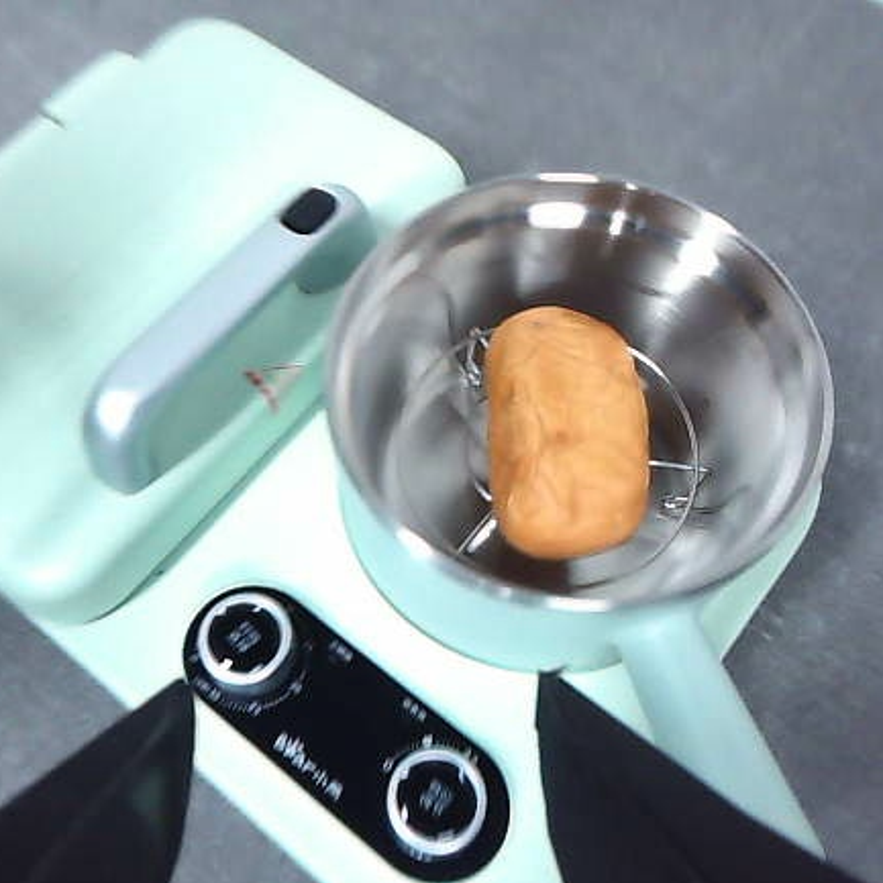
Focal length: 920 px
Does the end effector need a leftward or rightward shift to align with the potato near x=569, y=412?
Right, no doubt.

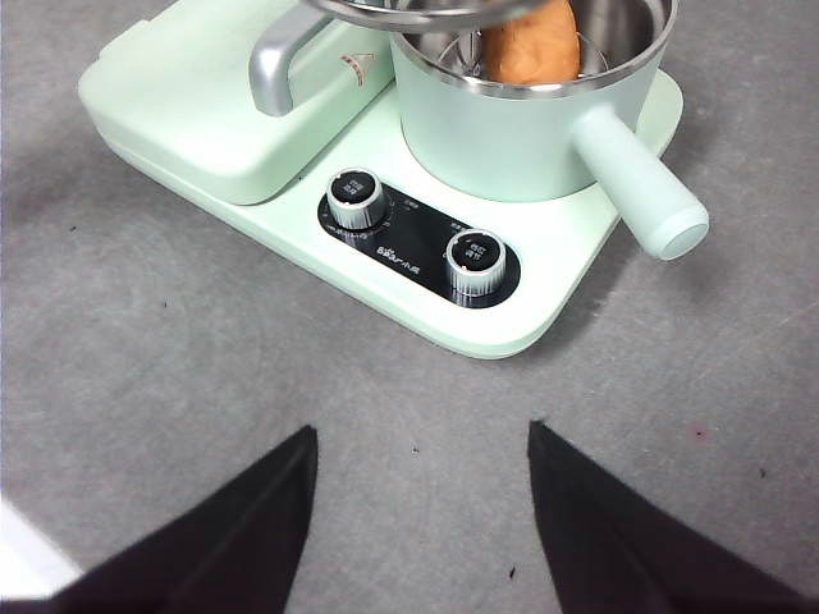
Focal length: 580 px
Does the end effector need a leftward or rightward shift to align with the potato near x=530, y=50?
Right, no doubt.

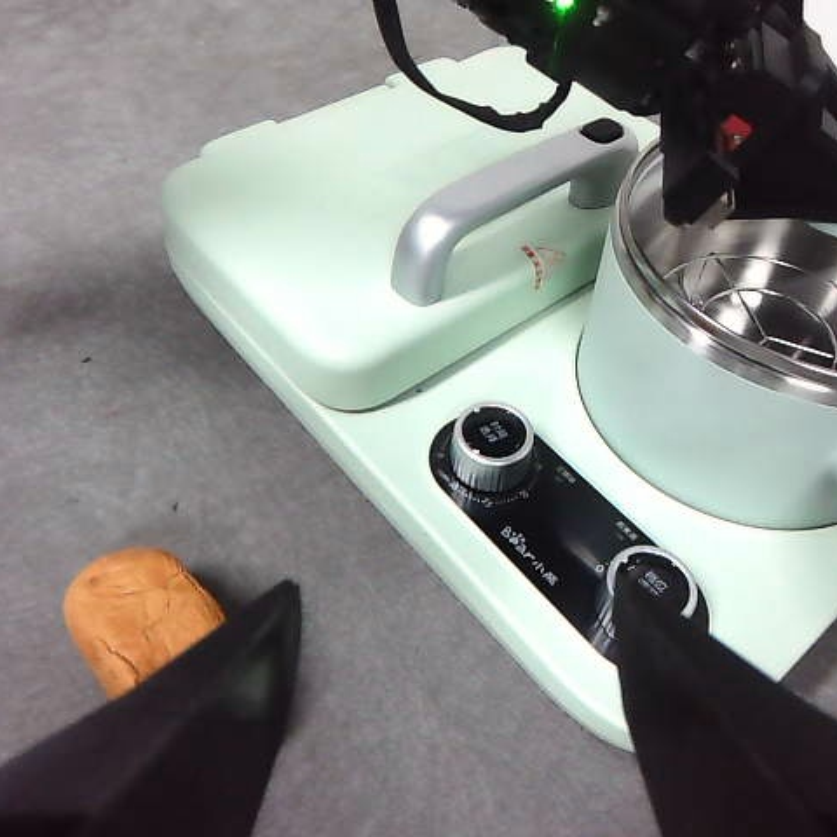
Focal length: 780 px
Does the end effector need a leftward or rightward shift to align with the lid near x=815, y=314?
Right, no doubt.

